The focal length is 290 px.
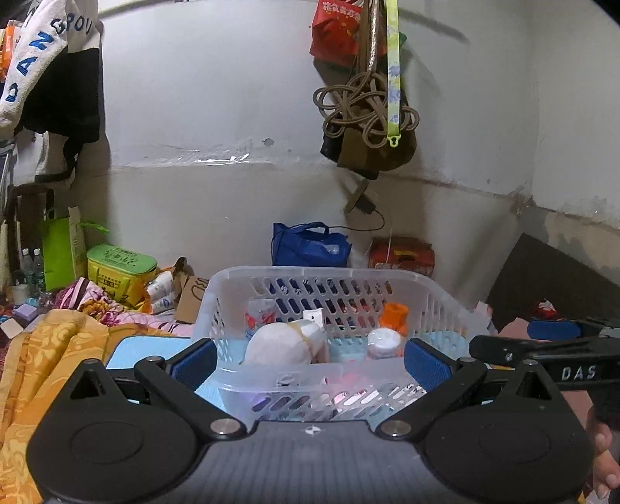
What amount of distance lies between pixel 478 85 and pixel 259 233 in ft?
3.569

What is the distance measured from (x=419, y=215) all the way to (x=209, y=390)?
39.18 inches

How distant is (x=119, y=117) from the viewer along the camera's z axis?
0.786 metres

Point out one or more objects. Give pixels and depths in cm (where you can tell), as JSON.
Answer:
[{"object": "green-lidded box", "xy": [120, 268], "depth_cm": 86.2}, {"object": "blue bag", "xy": [310, 244], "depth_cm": 93.5}, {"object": "clear plastic basket", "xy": [310, 275]}, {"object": "small bottle", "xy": [260, 312], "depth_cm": 35.1}, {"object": "light blue mat", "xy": [149, 349]}]

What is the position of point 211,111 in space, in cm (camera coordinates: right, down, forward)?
(-33.7, -55.9, 83.8)

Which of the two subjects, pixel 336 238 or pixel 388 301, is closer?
pixel 388 301

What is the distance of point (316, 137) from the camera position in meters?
0.916

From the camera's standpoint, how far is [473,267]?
3.839 feet

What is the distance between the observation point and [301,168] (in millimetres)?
954

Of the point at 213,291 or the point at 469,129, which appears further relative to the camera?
the point at 469,129

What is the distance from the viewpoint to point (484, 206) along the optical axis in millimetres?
1058

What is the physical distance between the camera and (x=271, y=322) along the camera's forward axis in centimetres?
35.1

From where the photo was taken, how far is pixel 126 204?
920mm

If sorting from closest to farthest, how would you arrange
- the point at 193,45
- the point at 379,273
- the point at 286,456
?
1. the point at 286,456
2. the point at 379,273
3. the point at 193,45

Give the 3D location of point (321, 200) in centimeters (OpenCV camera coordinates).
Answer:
(3.9, -26.0, 100.6)

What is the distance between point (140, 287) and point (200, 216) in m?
0.341

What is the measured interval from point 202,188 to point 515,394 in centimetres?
103.6

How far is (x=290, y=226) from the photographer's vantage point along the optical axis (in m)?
1.027
